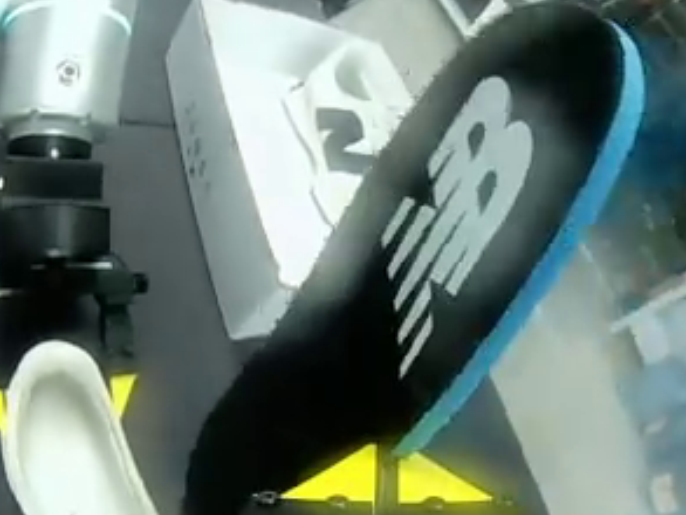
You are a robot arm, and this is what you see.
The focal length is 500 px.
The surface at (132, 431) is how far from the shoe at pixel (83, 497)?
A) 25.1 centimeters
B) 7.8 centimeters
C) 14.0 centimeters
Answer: B
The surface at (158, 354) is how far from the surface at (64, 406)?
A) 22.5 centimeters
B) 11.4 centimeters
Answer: B
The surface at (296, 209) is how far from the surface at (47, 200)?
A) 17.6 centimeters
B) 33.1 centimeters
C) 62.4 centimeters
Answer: B
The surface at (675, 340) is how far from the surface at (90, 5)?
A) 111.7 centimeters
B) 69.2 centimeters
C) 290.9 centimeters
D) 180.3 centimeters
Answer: C
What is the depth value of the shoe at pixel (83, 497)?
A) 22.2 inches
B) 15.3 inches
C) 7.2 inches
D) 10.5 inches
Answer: D
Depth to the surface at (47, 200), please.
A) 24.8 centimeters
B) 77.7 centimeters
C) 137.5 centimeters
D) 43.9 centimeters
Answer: A
